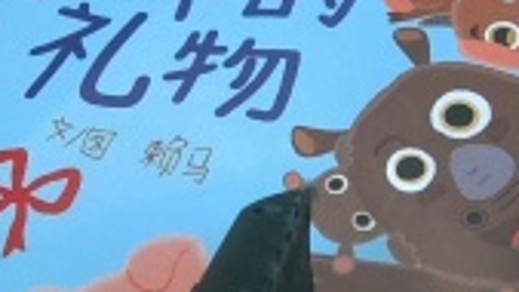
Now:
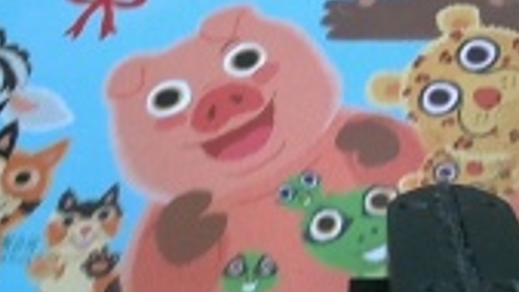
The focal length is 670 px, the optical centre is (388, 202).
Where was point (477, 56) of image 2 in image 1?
out of view
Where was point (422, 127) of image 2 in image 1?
out of view
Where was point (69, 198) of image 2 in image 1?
out of view
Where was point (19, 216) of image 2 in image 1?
out of view
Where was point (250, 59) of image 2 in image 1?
out of view
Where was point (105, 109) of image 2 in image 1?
out of view
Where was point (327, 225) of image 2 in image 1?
out of view
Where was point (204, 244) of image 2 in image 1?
out of view
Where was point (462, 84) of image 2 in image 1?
out of view
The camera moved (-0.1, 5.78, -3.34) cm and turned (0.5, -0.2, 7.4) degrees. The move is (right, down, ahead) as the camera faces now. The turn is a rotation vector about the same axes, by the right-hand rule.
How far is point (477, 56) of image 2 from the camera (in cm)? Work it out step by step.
Same point in image 1: out of view, so can't triangulate
Depth ≈ 13.8 cm
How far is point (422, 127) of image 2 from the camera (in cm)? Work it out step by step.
Same point in image 1: out of view, so can't triangulate
Depth ≈ 13.0 cm
